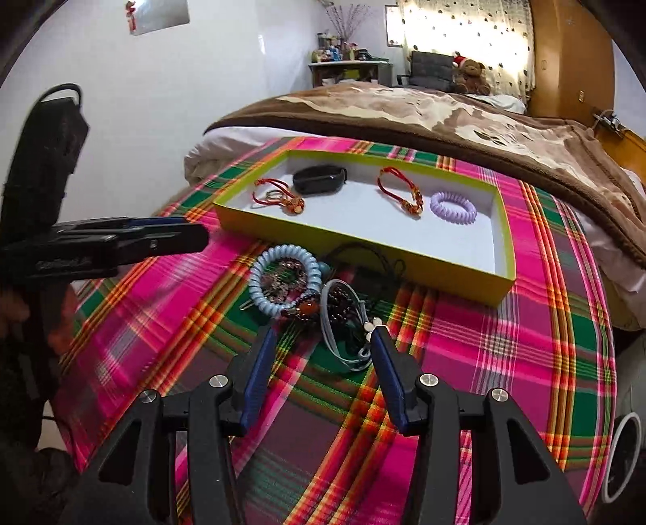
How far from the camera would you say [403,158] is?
1.112ft

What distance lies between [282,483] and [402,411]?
0.090 metres

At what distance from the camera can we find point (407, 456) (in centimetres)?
10.2

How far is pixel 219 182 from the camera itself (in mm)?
338

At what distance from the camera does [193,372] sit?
0.486 feet

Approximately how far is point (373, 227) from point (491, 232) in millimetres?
129

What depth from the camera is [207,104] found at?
123.8 centimetres

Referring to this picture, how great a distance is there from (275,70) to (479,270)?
2250 mm

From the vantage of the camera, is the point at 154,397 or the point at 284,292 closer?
the point at 154,397

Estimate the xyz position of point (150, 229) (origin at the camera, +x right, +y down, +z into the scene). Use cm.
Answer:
(-9.8, -2.4, 11.7)

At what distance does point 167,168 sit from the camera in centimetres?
119.6

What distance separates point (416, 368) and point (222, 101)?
1866 millimetres

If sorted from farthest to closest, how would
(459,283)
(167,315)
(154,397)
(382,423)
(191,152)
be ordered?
1. (191,152)
2. (167,315)
3. (459,283)
4. (382,423)
5. (154,397)

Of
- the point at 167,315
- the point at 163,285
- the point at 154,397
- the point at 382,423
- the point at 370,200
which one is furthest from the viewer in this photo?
the point at 370,200

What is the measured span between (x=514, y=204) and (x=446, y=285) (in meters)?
0.205

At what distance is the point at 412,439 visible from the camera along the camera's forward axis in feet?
0.355

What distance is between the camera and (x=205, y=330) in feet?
0.562

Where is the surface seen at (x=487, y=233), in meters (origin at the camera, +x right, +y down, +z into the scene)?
(0.172, -0.039, 0.213)

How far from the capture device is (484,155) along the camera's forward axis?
0.394 metres

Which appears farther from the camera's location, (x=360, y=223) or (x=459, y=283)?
(x=360, y=223)

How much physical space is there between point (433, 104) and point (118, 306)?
133.3 cm

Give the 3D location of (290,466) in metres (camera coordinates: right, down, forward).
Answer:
(-0.017, 0.108, 0.105)

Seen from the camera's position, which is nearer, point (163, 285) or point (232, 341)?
point (232, 341)
